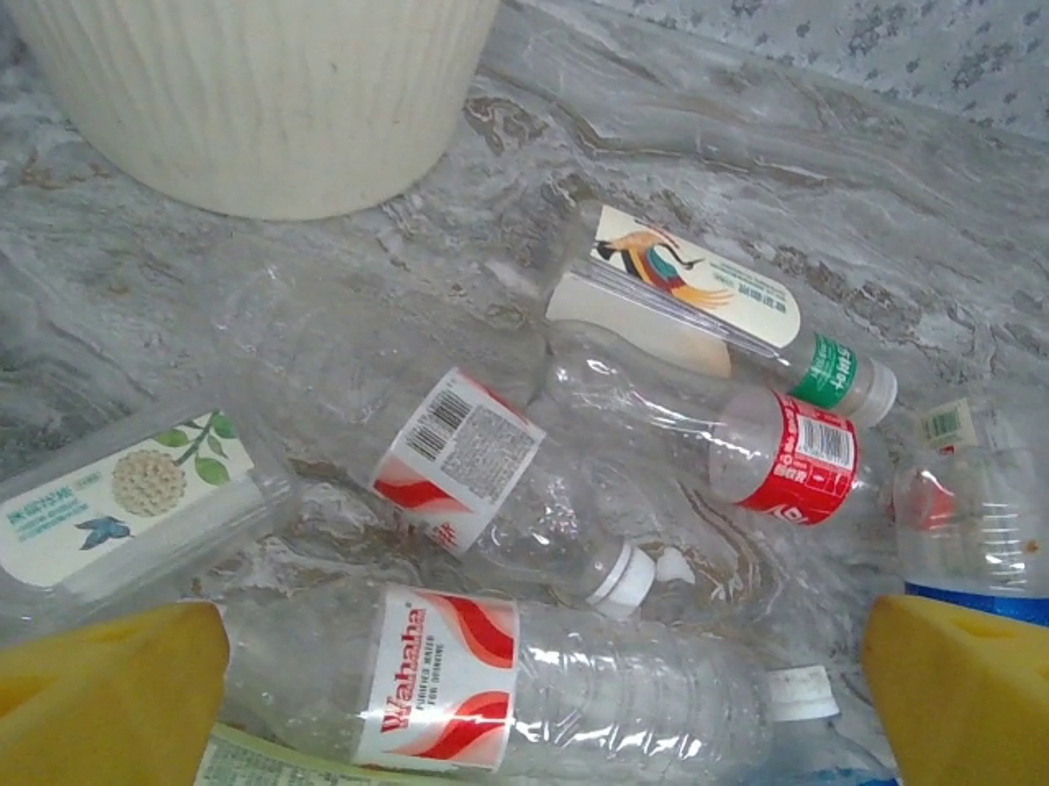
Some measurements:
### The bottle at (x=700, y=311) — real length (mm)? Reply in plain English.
The estimate for the length of the bottle at (x=700, y=311) is 211 mm.

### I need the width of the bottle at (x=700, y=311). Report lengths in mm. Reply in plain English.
Width-wise, the bottle at (x=700, y=311) comes in at 59 mm.

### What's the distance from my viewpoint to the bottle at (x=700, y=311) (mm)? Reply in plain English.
From the viewpoint of this photo, the bottle at (x=700, y=311) is 316 mm away.

